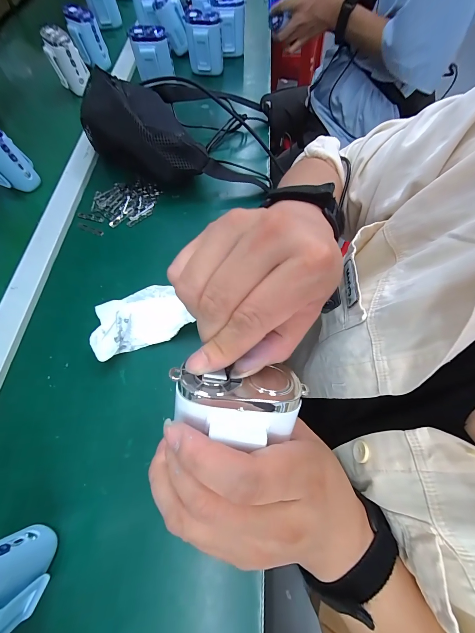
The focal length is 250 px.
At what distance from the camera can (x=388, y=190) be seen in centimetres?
22.3

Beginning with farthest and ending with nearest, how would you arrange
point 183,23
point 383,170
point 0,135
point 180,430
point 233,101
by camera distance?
point 183,23 > point 233,101 > point 0,135 > point 383,170 > point 180,430

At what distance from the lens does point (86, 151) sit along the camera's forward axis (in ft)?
1.459

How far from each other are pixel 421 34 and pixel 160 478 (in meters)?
0.745

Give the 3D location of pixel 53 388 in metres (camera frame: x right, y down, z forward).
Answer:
(-0.206, 0.081, 0.284)

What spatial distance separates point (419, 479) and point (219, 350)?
0.491 feet

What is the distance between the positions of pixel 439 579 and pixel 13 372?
406mm

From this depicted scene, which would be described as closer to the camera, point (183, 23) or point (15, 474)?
point (15, 474)

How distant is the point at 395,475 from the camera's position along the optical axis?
0.165 m

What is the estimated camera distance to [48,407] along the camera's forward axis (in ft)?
0.906

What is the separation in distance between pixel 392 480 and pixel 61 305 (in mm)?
381

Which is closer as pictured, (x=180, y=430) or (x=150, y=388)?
(x=180, y=430)

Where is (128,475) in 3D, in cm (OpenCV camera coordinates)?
(-10.8, 15.7, 25.0)

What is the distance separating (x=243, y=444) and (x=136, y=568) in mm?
212

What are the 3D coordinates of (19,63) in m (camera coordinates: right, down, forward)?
(-0.595, -0.690, 0.692)

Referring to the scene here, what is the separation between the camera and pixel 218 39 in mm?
491

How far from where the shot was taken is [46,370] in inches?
11.49

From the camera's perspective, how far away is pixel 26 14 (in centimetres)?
73.0

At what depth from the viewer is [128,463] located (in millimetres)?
253

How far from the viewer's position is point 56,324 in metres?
0.312

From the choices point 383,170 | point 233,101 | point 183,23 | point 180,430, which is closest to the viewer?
point 180,430

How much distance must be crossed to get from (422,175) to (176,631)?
409mm

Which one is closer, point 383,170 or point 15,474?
point 383,170
